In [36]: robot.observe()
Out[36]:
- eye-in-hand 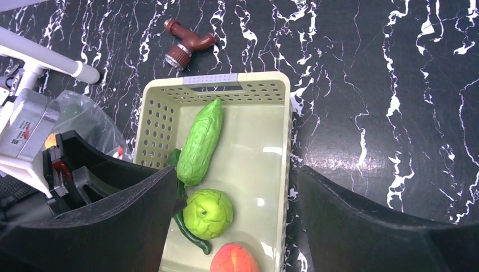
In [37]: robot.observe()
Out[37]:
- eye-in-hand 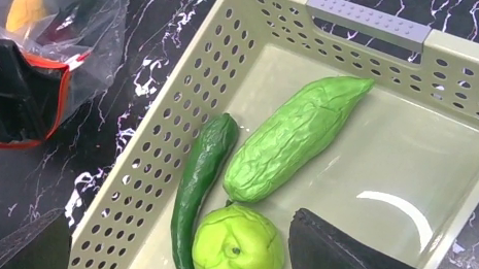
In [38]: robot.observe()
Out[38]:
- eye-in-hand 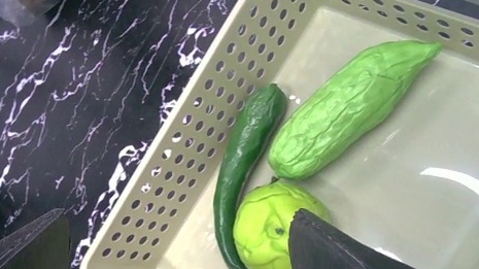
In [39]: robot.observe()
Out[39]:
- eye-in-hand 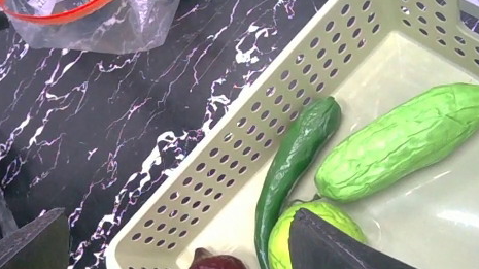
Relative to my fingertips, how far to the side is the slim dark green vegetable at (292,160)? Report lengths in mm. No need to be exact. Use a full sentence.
Laterally, the slim dark green vegetable at (292,160) lies away from the gripper tips by 86 millimetres to the right.
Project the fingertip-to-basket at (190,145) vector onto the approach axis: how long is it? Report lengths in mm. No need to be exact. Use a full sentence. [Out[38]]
The axial distance from the jaws to the basket at (190,145) is 148 millimetres.
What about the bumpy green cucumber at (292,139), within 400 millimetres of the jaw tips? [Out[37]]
Yes.
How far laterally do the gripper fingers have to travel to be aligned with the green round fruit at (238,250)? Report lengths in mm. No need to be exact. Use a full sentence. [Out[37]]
The horizontal offset in the image from the tool tip to the green round fruit at (238,250) is 38 millimetres to the right.
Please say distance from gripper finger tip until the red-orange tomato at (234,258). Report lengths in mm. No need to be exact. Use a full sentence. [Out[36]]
From the end effector fingertips to the red-orange tomato at (234,258) it is 195 millimetres.
